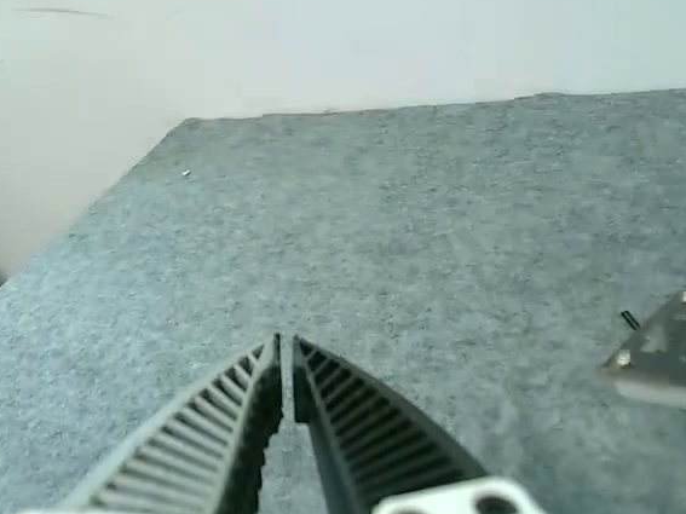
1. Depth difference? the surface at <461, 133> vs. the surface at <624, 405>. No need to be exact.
0.20 m.
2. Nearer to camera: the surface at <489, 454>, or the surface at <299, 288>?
The surface at <489, 454>.
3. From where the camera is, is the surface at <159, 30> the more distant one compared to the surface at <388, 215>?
Yes.
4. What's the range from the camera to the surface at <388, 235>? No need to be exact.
0.35 m.
